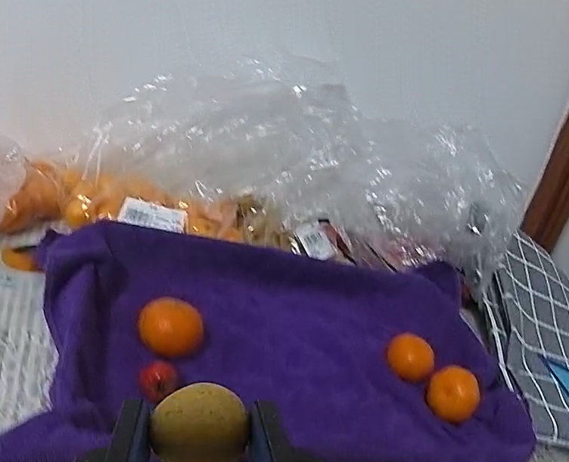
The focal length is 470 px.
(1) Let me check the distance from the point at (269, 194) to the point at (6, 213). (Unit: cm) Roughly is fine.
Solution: 25 centimeters.
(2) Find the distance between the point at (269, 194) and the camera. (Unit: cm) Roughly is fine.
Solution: 47 centimeters.
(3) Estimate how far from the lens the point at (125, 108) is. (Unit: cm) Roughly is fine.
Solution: 41 centimeters.
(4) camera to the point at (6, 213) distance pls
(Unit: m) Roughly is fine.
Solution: 0.33 meters.
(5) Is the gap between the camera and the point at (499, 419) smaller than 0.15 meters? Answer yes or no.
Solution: No.
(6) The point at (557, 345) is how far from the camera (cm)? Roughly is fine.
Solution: 46 centimeters.
